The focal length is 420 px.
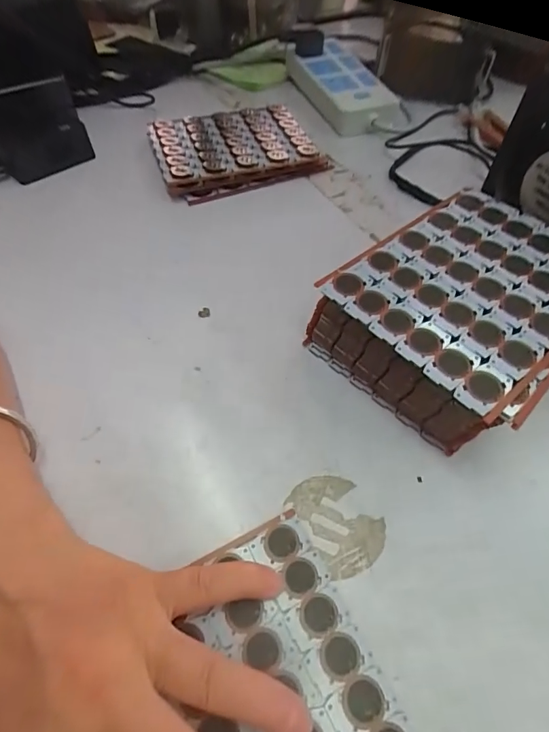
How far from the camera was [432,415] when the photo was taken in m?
0.240

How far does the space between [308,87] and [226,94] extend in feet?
0.316

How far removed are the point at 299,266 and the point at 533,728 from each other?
1.192ft

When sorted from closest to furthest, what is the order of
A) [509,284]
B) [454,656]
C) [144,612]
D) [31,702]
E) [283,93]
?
[31,702], [144,612], [454,656], [509,284], [283,93]

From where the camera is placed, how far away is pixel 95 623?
161 mm

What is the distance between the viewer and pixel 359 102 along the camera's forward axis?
0.438 metres

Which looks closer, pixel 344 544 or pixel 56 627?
pixel 56 627

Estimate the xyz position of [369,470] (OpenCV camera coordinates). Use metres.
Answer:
(0.055, 0.060, 0.245)

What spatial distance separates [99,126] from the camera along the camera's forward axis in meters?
0.443

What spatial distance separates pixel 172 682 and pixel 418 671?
108mm

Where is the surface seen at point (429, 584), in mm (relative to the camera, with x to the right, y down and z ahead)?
(77, 109, 212)

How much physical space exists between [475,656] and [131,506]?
7.19 inches

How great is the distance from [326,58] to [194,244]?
296 millimetres

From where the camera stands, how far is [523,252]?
261mm

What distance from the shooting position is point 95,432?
252 mm

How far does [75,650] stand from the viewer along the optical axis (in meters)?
0.154

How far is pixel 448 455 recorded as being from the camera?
0.248 metres

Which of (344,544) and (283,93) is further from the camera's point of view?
(283,93)

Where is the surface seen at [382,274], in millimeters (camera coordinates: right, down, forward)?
(63, -54, 249)

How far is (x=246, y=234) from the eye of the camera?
1.294 ft

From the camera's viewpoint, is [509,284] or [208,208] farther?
[208,208]

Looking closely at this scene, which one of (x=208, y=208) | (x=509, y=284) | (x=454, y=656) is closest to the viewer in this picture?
(x=454, y=656)
